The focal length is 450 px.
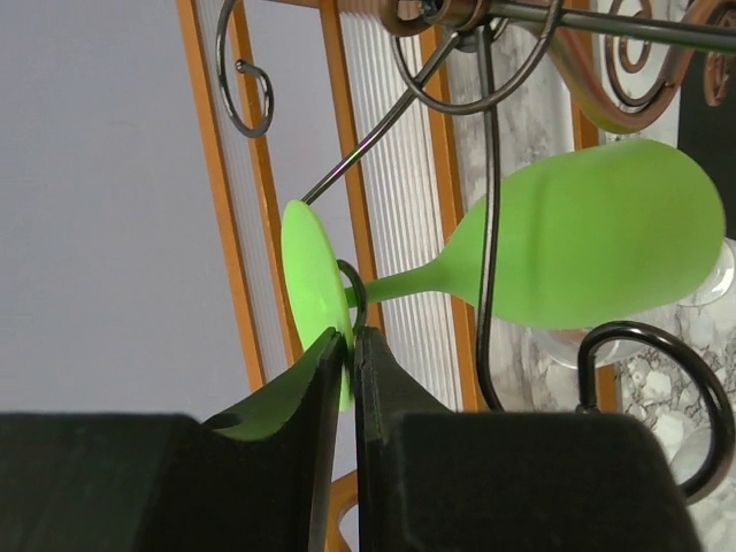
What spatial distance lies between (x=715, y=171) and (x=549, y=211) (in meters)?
0.262

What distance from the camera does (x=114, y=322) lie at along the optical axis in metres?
0.491

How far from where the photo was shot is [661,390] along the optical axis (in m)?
0.406

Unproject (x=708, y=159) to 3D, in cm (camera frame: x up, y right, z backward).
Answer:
(9.0, 24.8, -32.8)

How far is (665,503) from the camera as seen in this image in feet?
0.099

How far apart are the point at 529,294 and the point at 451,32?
3.51 inches

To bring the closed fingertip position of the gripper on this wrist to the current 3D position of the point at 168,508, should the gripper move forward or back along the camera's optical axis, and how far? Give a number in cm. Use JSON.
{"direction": "back", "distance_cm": 11.5}

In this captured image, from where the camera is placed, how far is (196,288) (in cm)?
54.1

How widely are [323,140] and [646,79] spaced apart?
1.280ft

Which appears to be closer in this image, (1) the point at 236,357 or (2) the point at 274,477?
(2) the point at 274,477

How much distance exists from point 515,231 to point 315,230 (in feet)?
0.229

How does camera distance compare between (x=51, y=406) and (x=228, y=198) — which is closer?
(x=228, y=198)

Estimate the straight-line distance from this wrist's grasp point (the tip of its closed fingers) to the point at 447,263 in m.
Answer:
0.046

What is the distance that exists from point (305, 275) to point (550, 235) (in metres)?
0.088

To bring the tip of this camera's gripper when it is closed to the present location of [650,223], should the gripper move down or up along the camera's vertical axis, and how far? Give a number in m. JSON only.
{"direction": "up", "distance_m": 0.038}

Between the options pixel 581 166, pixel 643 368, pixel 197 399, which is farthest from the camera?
pixel 197 399

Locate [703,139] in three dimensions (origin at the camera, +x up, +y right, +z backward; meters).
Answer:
(0.105, 0.244, -0.329)

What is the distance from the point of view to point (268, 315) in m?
0.385

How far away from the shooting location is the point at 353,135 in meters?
0.437

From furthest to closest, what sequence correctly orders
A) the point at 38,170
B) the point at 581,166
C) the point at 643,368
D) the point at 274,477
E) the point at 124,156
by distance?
the point at 124,156 > the point at 38,170 > the point at 643,368 > the point at 581,166 > the point at 274,477

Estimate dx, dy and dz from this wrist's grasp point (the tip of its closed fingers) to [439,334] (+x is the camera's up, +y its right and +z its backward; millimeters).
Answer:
(-53, 101, -475)

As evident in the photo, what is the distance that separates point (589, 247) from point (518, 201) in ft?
0.097

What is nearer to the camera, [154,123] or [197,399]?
[154,123]

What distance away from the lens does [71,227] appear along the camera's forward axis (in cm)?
46.3

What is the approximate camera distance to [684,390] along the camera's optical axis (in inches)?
15.34

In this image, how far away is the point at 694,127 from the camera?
1.089 feet

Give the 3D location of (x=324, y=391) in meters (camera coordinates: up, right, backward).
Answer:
(-0.025, -0.011, -0.104)
